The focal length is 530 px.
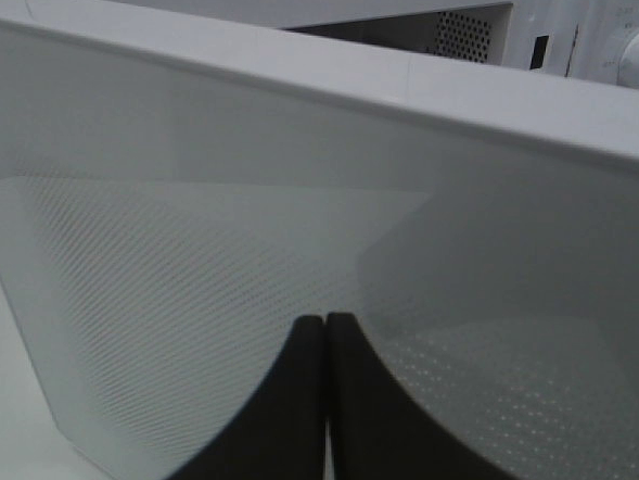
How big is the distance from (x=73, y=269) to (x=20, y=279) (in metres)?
0.05

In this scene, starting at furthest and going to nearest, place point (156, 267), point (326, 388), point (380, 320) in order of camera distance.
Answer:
1. point (156, 267)
2. point (380, 320)
3. point (326, 388)

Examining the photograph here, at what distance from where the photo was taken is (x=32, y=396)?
367 mm

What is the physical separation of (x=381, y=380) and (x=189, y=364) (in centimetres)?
12.2

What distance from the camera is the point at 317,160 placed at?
11.6 centimetres

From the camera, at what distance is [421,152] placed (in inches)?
4.01

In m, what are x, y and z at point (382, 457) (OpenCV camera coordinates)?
(0.008, 0.027, 0.068)

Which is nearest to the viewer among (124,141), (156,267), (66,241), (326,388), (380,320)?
(326,388)

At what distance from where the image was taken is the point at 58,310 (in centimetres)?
23.5

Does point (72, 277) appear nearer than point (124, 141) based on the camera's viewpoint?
No

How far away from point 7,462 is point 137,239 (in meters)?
0.24

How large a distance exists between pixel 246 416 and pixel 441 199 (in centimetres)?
5.4

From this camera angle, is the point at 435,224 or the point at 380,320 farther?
the point at 380,320

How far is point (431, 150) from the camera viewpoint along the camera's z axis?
3.95 inches

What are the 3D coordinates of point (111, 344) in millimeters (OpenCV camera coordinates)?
(-85, 43, 223)

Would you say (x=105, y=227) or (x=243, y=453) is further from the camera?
(x=105, y=227)

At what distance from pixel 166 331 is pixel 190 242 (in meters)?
0.05

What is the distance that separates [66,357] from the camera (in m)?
0.26

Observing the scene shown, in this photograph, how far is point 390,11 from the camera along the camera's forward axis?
0.30 metres

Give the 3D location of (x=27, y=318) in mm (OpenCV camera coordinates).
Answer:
(-138, 37, 259)

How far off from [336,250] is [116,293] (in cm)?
10.8

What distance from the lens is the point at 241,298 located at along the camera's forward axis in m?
0.16

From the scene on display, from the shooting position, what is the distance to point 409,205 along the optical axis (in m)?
0.11
